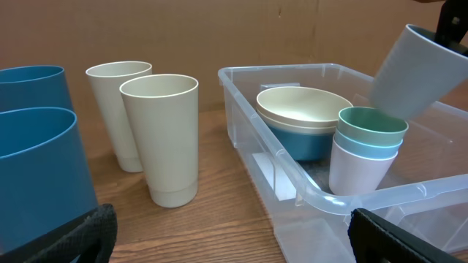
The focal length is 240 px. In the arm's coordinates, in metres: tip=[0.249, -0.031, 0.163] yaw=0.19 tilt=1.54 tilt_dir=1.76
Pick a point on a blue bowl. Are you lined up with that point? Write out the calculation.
Blue bowl: at (368, 150)
Where the gripper would land if lowered straight down: below the picture
Offset right in the picture ~ 0.158 m
Offset up in the picture ~ 0.166 m
Picture right, in the arm's axes = (cos(yaw), sin(yaw)) = (cos(0.19), sin(0.19)) = (0.982, 0.189)
Picture up, in the arm's axes = (-sin(yaw), cos(yaw)) = (-0.189, 0.982)
Move = offset right * picture right + offset up * picture up = 0.158 * (0.982, 0.189) + 0.166 * (-0.189, 0.982) = (0.124, 0.193) m
New position = tip + move = (0.249, -0.031) + (0.124, 0.193) = (0.373, 0.162) m
Length of the move = sqrt(0.124**2 + 0.193**2) = 0.229 m
Lined up (within 0.02 m)? 0.229 >= 0.02, so no
